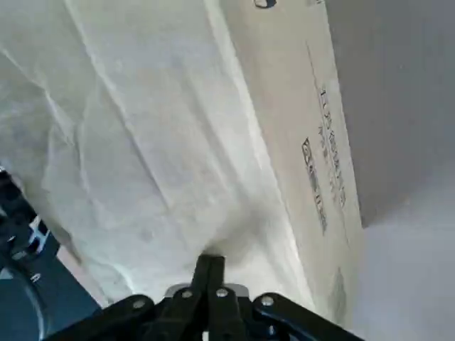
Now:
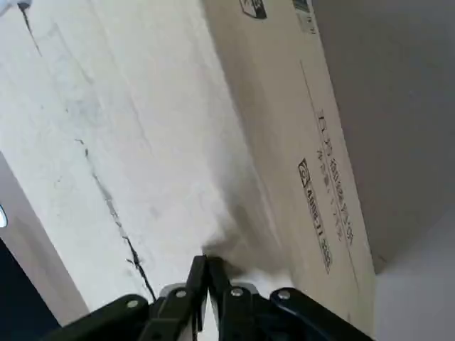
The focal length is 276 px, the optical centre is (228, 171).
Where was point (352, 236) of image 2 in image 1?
[345, 199]
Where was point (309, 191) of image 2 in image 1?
[310, 166]
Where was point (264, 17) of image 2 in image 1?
[274, 3]
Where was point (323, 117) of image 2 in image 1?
[324, 92]
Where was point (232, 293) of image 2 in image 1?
on the gripper
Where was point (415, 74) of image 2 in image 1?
[417, 47]
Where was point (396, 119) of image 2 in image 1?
[394, 91]
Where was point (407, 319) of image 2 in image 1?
[384, 264]
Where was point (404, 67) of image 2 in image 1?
[408, 39]
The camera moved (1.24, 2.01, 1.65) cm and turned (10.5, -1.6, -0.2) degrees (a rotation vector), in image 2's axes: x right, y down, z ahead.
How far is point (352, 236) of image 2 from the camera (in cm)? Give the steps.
Same point in image 1: (345, 199)
Lens distortion: small
Corrected for the turn = (345, 199) rotated by (-10.5, 1.6, 0.2) degrees = (359, 253)
Shift in y = 253 - 236 = 17 px
Pixels from centre = 253 - 171 = 82 px
Depth = (focal length × move down - pixels from centre × move ahead) / shift = (276 × 2.01 - 82 × 1.65) / 17 = (554.76 - 135.3) / 17 = 419.46 / 17 = 24.7 cm
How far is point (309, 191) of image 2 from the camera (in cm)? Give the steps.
Same point in image 1: (310, 166)
Lens distortion: small
Corrected for the turn = (310, 166) rotated by (-10.5, 1.6, 0.2) degrees = (320, 217)
Shift in y = 217 - 191 = 26 px
Pixels from centre = 217 - 171 = 46 px
Depth = (focal length × move down - pixels from centre × move ahead) / shift = (276 × 2.01 - 46 × 1.65) / 26 = (554.76 - 75.9) / 26 = 478.86 / 26 = 18.4 cm
